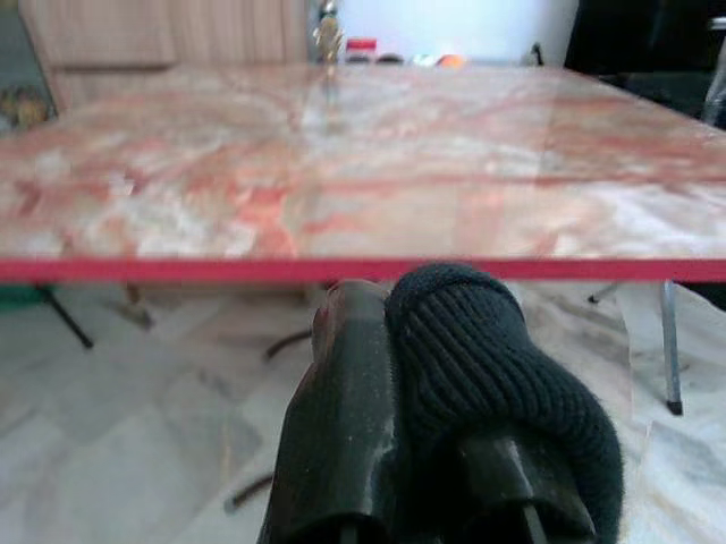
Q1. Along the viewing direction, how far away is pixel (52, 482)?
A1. About 91.7 centimeters

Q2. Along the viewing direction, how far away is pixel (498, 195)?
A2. About 35.4 centimeters

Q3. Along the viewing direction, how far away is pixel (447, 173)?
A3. About 39.0 centimeters

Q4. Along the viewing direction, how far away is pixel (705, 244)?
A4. About 29.7 centimeters

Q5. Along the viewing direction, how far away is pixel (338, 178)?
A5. About 38.4 centimeters

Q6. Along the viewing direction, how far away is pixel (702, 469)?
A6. About 102.7 centimeters

